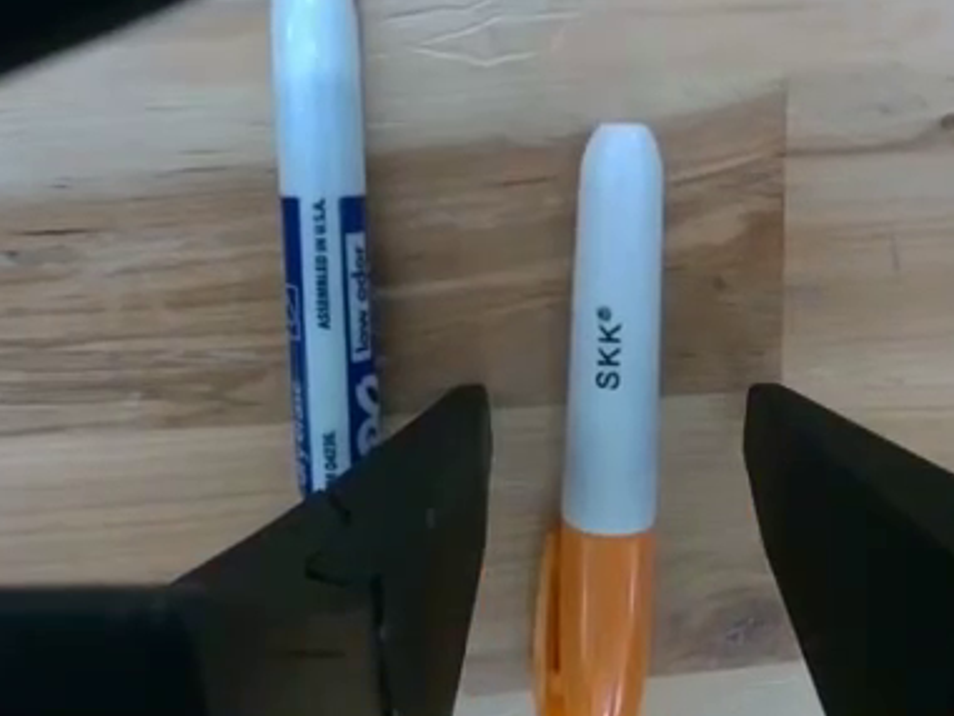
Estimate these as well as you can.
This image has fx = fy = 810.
The blue marker near (321, 226) stays where it is. Does the orange-capped white marker near (607, 379) need to be moved left or right to reach it?
=> left
Taking the orange-capped white marker near (607, 379) as the starting point, is the blue marker near (321, 226) up or down in the frame?
=> up
